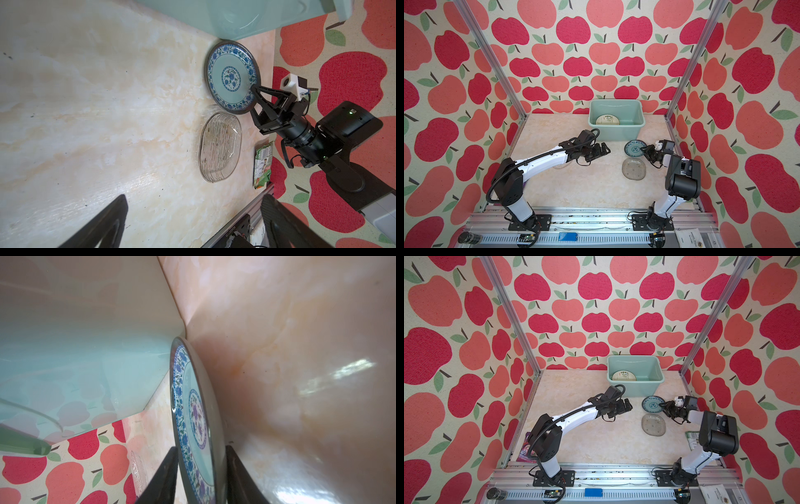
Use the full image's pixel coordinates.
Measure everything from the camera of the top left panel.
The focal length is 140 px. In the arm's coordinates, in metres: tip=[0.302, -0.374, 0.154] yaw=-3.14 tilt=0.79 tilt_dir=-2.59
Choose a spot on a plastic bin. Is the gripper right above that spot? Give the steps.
Plastic bin: at (235, 17)
Going straight down, the gripper lands at: (130, 152)
Gap right in the image ≈ 0.136 m
Gap up in the image ≈ 0.189 m
Image right, in the arm's axes = (cos(yaw), sin(yaw)) = (cos(-3.14), sin(-3.14)) = (-1.000, -0.002)
Image up, in the arm's axes = (-sin(yaw), cos(yaw)) = (0.002, -1.000)
Move = gap right * image right + gap up * image up = 0.136 * (-1.000, -0.002) + 0.189 * (0.002, -1.000) = (-0.136, -0.189) m
New position = tip + move = (0.302, -0.374) + (-0.136, -0.189) = (0.166, -0.563) m
Length of the move = sqrt((-0.136)^2 + (-0.189)^2) = 0.233 m
Lined up (within 0.02 m)? 0.233 >= 0.02, so no
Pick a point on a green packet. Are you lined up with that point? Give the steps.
Green packet: at (263, 162)
Going straight down, the gripper lands at: (130, 152)
Gap right in the image ≈ 0.417 m
Gap up in the image ≈ -0.112 m
Image right, in the arm's axes = (cos(yaw), sin(yaw)) = (cos(-3.14), sin(-3.14)) = (-1.000, -0.002)
Image up, in the arm's axes = (-sin(yaw), cos(yaw)) = (0.002, -1.000)
Move = gap right * image right + gap up * image up = 0.417 * (-1.000, -0.002) + (-0.112) * (0.002, -1.000) = (-0.417, 0.111) m
New position = tip + move = (0.302, -0.374) + (-0.417, 0.111) = (-0.115, -0.263) m
Length of the move = sqrt((-0.417)^2 + 0.111^2) = 0.432 m
Lined up (within 0.02 m)? 0.432 >= 0.02, so no
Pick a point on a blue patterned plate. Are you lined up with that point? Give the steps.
Blue patterned plate: at (232, 77)
Going straight down, the gripper lands at: (130, 152)
Gap right in the image ≈ 0.236 m
Gap up in the image ≈ 0.129 m
Image right, in the arm's axes = (cos(yaw), sin(yaw)) = (cos(-3.14), sin(-3.14)) = (-1.000, -0.002)
Image up, in the arm's axes = (-sin(yaw), cos(yaw)) = (0.002, -1.000)
Move = gap right * image right + gap up * image up = 0.236 * (-1.000, -0.002) + 0.129 * (0.002, -1.000) = (-0.236, -0.129) m
New position = tip + move = (0.302, -0.374) + (-0.236, -0.129) = (0.066, -0.503) m
Length of the move = sqrt((-0.236)^2 + (-0.129)^2) = 0.269 m
Lined up (within 0.02 m)? 0.269 >= 0.02, so no
